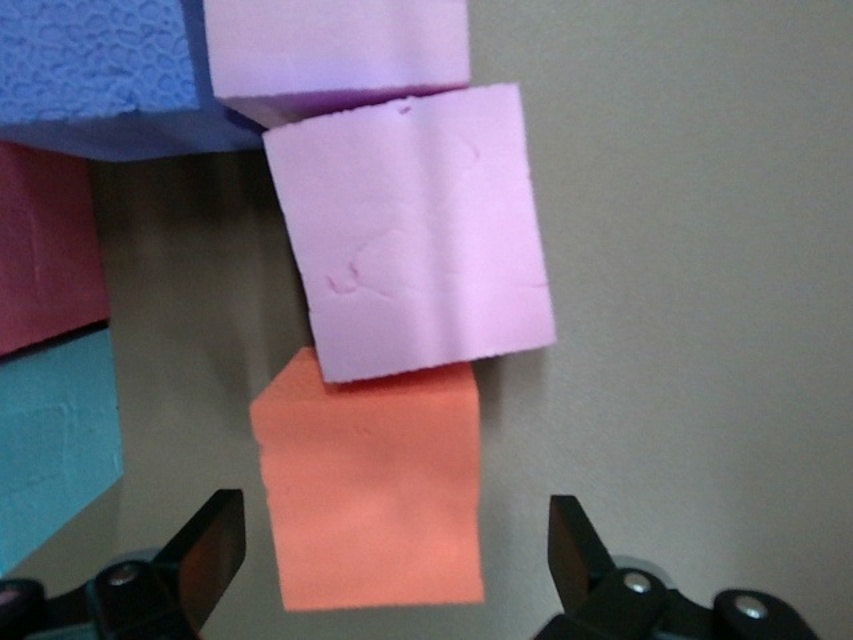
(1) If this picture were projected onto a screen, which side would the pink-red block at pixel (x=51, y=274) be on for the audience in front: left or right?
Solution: left
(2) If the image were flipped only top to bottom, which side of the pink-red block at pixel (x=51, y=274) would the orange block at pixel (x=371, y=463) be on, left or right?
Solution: right
